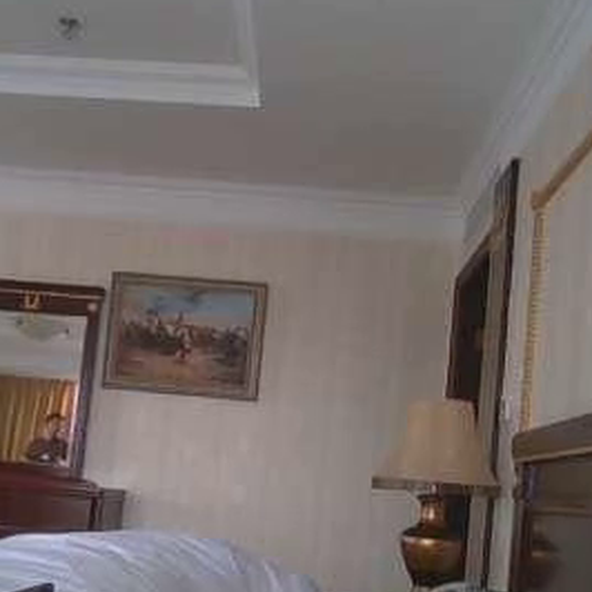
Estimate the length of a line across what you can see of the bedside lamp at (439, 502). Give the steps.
Physical span: about 55.6 cm
Edges: (410, 405), (460, 567)
Span in pixels = sqrt((460 - 410)^2 + (567 - 405)^2) = 170 px
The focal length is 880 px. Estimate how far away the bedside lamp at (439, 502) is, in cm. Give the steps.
Distance from the camera = focal length * physical span / span in pixels = 880 * 55.6 / 170 = 287.8 cm
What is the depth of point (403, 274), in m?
4.25
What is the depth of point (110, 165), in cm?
424.5
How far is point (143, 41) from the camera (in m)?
3.27
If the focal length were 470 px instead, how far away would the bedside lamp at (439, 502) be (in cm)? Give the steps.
Distance from the camera = focal length * physical span / span in pixels = 470 * 55.6 / 170 = 153.7 cm
